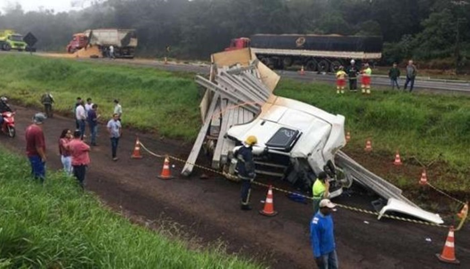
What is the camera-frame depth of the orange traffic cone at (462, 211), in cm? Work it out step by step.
Opposite edges: (468, 202), (457, 217)
Physical span parallel to the image plane ≈ 42.0 cm
Span in the image = √((468 − 457)² + (217 − 202)²) = 19 px
Focal length ≈ 470 px
Depth = focal length × physical span / span in the image = 470 × 42.0 / 19 = 1038.9 cm
